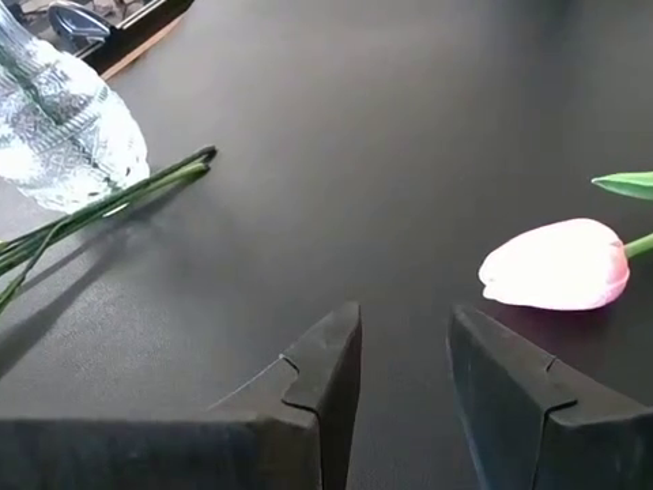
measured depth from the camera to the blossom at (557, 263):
13.8 centimeters
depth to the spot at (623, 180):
15.7 centimeters
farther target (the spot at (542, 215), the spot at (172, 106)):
the spot at (172, 106)
